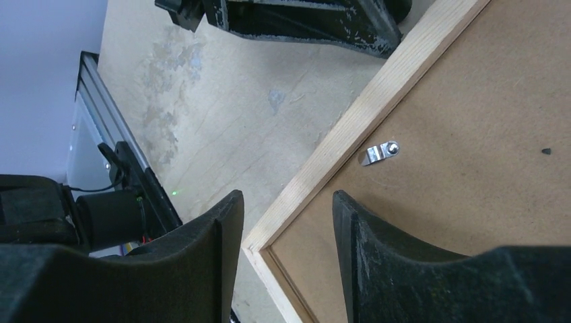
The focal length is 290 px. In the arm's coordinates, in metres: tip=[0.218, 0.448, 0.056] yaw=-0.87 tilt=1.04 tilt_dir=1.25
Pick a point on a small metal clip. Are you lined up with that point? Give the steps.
Small metal clip: at (385, 151)
Where the gripper would land if lowered straight down: (319, 190)
Gap right in the picture ≈ 0.036 m
Gap up in the picture ≈ 0.023 m
Picture right, in the arm's axes = (cos(yaw), sin(yaw)) = (cos(-0.87), sin(-0.87)) = (0.645, -0.764)
Picture up, in the arm's axes = (-sin(yaw), cos(yaw)) = (0.764, 0.645)
Move = gap right × picture right + gap up × picture up = 0.036 × (0.645, -0.764) + 0.023 × (0.764, 0.645) = (0.041, -0.013) m
New position = tip + move = (0.218, 0.448) + (0.041, -0.013) = (0.259, 0.435) m
Distance to move = √(0.041² + (-0.013)²) = 0.043 m
Lined up (within 0.02 m)? 0.043 ≥ 0.02, so no
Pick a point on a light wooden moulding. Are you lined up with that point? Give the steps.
Light wooden moulding: at (385, 95)
Where the gripper would land if lowered straight down: (319, 190)
Gap right in the picture ≈ 0.040 m
Gap up in the picture ≈ 0.049 m
Picture right, in the arm's axes = (cos(yaw), sin(yaw)) = (cos(-0.87), sin(-0.87)) = (0.645, -0.764)
Picture up, in the arm's axes = (-sin(yaw), cos(yaw)) = (0.764, 0.645)
Move = gap right × picture right + gap up × picture up = 0.040 × (0.645, -0.764) + 0.049 × (0.764, 0.645) = (0.063, 0.001) m
New position = tip + move = (0.218, 0.448) + (0.063, 0.001) = (0.281, 0.449) m
Distance to move = √(0.063² + 0.001²) = 0.063 m
Lined up (within 0.02 m)? 0.063 ≥ 0.02, so no
